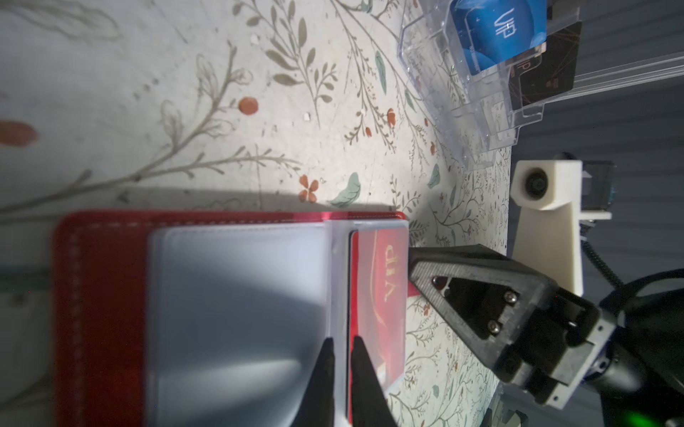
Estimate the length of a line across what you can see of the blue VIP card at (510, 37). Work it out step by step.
True size ≈ 6.6 cm
Edge pixels: (459, 37), (545, 37)
Size in the image = 545 − 459 = 86 px
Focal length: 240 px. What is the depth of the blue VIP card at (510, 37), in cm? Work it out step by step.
Depth = focal length × true size / size in the image = 240 × 6.6 / 86 = 18.4 cm
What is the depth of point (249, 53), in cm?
8.5
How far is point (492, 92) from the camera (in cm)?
22.6
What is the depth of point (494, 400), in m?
0.530
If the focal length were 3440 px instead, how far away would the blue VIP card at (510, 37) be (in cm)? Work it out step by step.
Depth = focal length × true size / size in the image = 3440 × 6.6 / 86 = 264.0 cm
